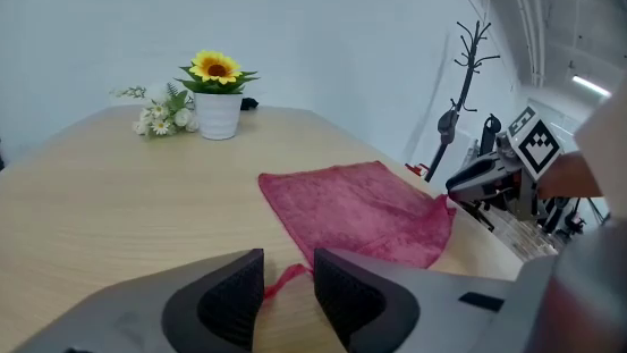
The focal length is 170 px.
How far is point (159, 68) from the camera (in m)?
0.580
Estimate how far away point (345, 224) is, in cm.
19.1
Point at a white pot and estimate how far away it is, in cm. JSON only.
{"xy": [219, 111], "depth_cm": 31.8}
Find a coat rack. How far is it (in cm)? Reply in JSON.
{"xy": [448, 137], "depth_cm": 101.8}
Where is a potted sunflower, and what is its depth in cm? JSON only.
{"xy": [215, 83], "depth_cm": 27.8}
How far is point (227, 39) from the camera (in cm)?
61.8
